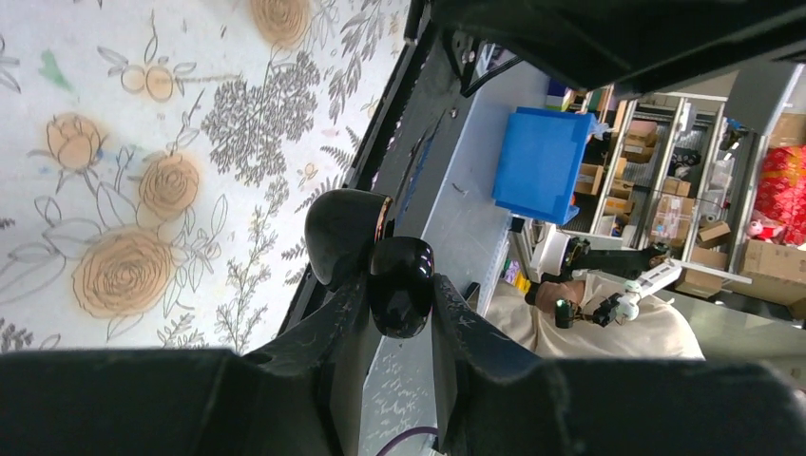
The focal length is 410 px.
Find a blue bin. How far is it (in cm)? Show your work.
Pixel: (546, 133)
Edges: (532, 217), (552, 111)
Apparent size = √((552 - 532)² + (217 - 111)²) = 108 px
Actual size ≈ 15.1 cm
Distance from the camera = focal length · actual size / apparent size = 410 · 15.1 / 108 = 57.3 cm
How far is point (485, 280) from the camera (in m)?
0.73
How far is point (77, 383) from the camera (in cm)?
3.2
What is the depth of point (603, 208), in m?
3.69
